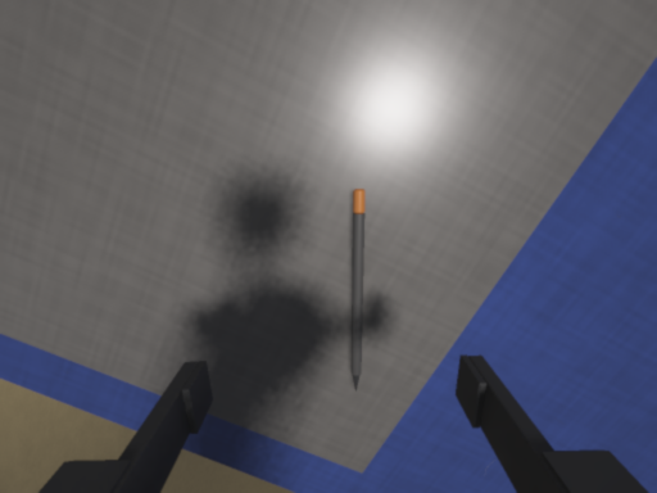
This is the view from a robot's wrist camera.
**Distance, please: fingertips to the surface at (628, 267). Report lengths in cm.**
roughly 20.9 cm

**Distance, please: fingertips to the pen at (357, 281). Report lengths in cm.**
roughly 8.5 cm

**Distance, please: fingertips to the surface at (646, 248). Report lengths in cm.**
roughly 21.7 cm

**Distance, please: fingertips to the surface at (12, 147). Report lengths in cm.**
roughly 22.1 cm

